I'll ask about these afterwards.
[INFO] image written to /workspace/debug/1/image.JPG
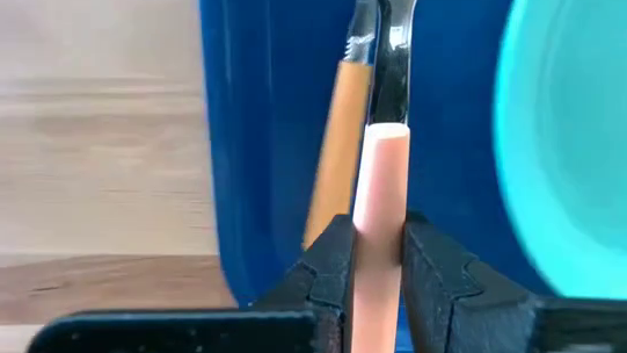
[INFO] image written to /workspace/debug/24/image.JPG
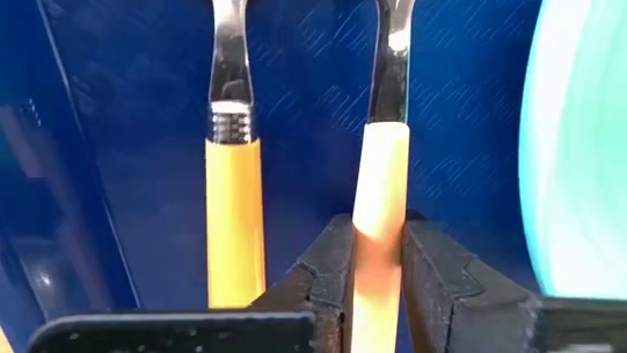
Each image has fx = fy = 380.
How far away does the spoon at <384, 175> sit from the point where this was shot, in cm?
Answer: The spoon at <384, 175> sits about 9.2 centimetres away.
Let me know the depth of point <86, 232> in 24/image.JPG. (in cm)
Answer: 10.4 centimetres, roughly.
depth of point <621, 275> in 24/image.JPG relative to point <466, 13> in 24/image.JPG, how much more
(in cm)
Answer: Approximately 2.8 centimetres.
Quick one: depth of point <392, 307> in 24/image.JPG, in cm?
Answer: 10.6 centimetres from the camera.
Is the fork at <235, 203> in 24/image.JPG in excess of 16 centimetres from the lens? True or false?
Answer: False.
